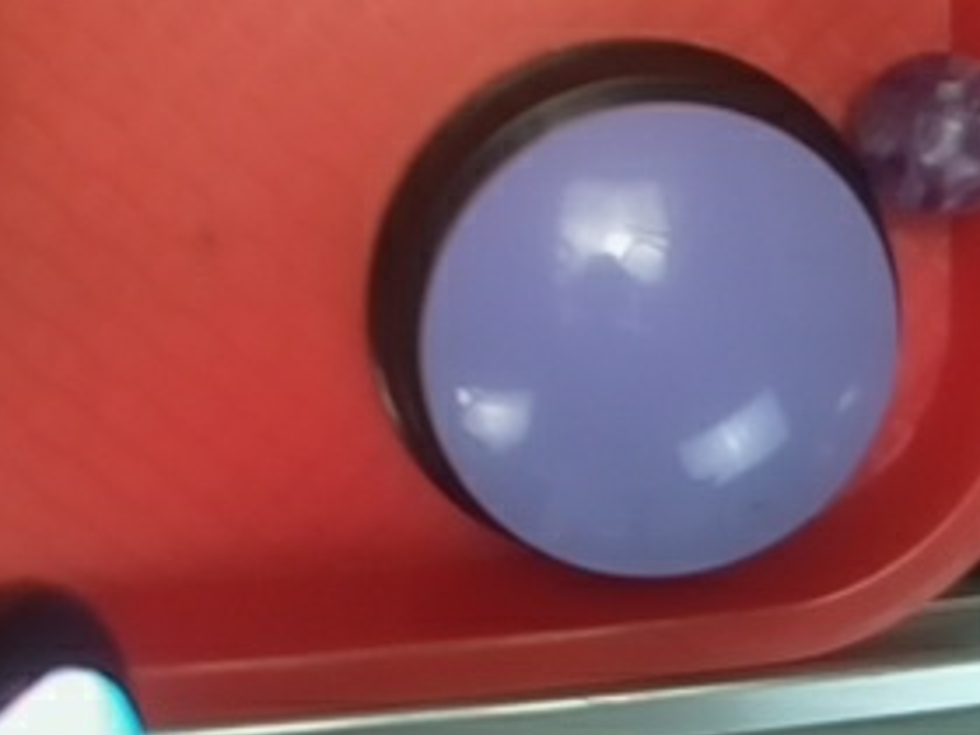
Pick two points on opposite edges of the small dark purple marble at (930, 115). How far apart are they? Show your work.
Real size ≈ 2.5 cm
Edge pixels: (903, 60), (976, 207)
Size in pixels = √((976 - 903)² + (207 - 60)²) = 164 px
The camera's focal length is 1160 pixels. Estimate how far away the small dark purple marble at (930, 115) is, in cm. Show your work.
Distance = focal length · real size / size in pixels = 1160 · 2.5 / 164 = 17.7 cm
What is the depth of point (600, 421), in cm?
16.1
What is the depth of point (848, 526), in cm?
19.9
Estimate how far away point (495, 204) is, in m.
0.156
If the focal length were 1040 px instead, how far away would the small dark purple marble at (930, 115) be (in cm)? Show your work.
Distance = focal length · real size / size in pixels = 1040 · 2.5 / 164 = 15.9 cm
